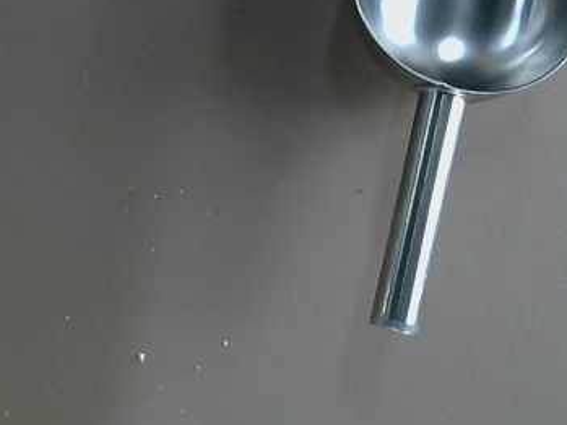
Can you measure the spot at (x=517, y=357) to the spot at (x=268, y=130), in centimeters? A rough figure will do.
It's about 15 cm.
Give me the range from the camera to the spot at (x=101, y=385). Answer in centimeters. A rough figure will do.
I'd say 34 cm.
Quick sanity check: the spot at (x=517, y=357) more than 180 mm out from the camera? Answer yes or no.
Yes.
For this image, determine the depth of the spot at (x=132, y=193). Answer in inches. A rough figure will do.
Looks like 13 in.
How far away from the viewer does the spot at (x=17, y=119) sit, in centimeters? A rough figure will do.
The spot at (x=17, y=119) sits about 33 cm away.
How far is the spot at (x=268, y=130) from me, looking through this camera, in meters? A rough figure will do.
Looks like 0.33 m.
